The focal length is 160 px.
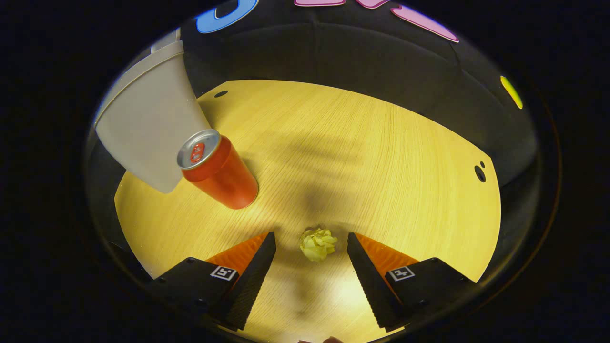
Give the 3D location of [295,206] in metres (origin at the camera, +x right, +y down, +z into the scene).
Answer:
(-0.014, 0.044, 0.188)

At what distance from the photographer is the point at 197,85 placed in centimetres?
34.3

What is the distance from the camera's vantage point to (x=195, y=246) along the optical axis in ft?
0.495

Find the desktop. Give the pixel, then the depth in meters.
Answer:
(371, 143), 0.238 meters

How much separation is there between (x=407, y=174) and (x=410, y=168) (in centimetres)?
1.6

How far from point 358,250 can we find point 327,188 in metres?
0.108

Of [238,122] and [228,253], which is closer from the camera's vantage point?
[228,253]

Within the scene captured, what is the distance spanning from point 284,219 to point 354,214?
0.089 m

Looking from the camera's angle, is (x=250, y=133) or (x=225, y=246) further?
(x=250, y=133)

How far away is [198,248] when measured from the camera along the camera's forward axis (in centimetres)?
14.9

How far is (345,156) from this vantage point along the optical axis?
0.226m

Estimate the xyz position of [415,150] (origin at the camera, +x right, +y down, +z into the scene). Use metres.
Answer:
(0.206, -0.054, 0.229)

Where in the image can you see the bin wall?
(143,124)

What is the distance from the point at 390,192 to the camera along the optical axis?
19.2 cm

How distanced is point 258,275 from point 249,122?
0.296 meters

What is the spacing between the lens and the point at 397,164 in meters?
0.214

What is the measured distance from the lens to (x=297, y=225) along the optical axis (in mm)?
174

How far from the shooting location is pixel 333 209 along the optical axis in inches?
7.23

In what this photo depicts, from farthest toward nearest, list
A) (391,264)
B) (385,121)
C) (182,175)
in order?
(385,121)
(182,175)
(391,264)
